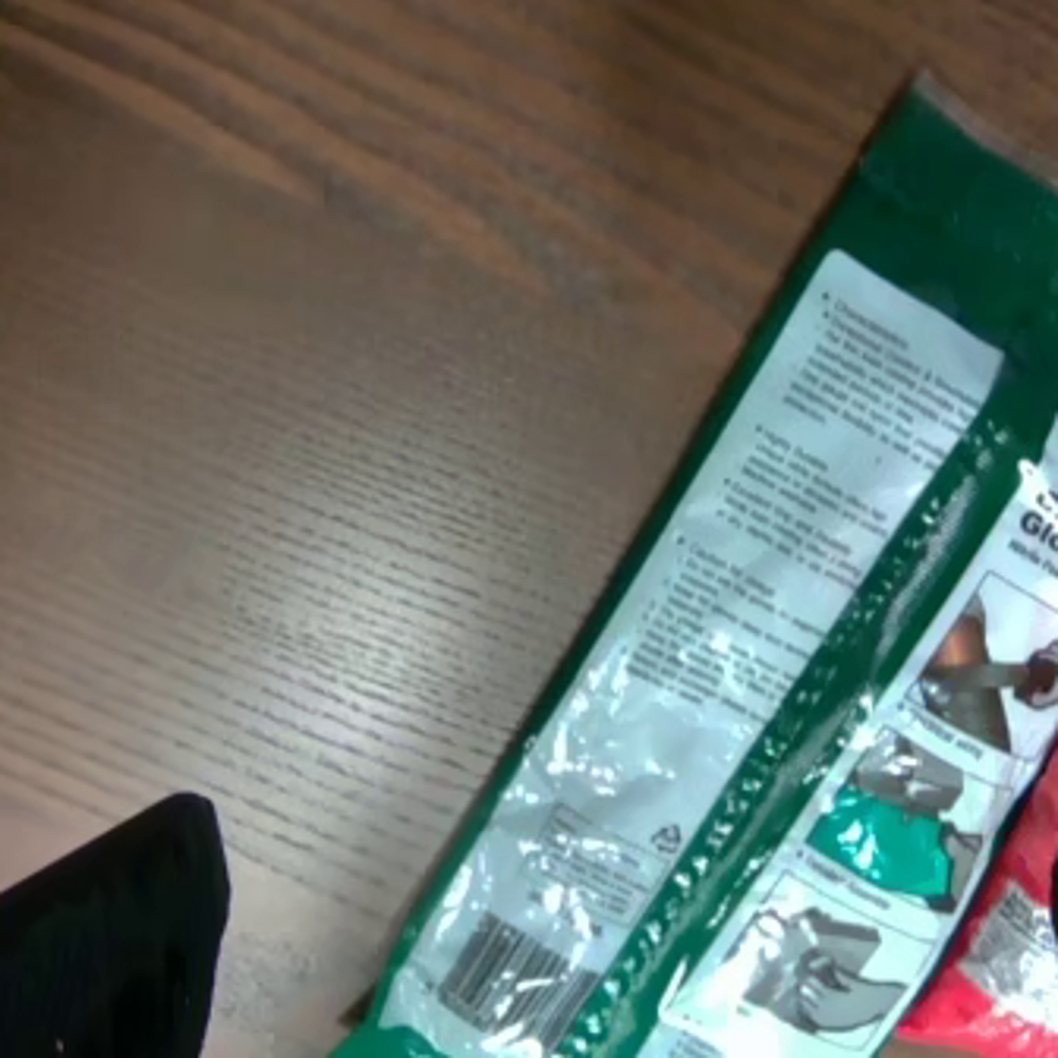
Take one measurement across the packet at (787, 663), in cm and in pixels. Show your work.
Actual span ≈ 11.9 cm
Opposite edges: (625, 561), (1008, 803)
Span in pixels = √((1008 - 625)² + (803 - 561)²) = 453 px
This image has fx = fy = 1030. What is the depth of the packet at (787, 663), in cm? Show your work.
Distance = focal length · actual span / span in pixels = 1030 · 11.9 / 453 = 27.1 cm
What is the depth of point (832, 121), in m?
0.24
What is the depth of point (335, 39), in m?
0.24
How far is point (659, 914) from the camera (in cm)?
27.4
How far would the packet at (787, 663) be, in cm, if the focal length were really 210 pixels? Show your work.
Distance = focal length · actual span / span in pixels = 210 · 11.9 / 453 = 5.5 cm
